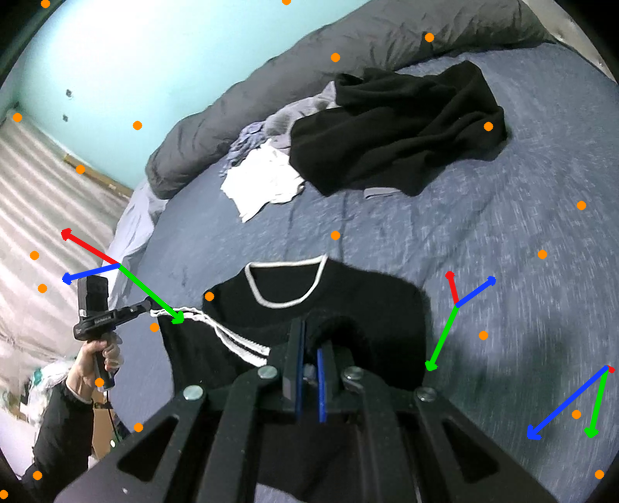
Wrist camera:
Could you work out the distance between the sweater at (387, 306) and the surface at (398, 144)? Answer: About 21.4 centimetres.
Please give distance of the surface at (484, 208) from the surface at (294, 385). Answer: About 30.2 centimetres.
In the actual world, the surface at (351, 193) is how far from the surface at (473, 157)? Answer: About 21.4 centimetres.
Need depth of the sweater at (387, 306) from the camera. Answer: About 25.0 centimetres.
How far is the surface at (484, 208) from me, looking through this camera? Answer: About 23.3 centimetres.
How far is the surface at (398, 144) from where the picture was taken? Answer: About 27.5 centimetres.
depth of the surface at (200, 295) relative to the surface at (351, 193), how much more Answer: About 13.1 centimetres.
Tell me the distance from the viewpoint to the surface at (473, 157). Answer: About 26.1 centimetres.
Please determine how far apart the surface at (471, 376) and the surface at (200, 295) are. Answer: About 53.5 centimetres.
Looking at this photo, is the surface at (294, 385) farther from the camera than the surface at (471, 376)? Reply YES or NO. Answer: NO.
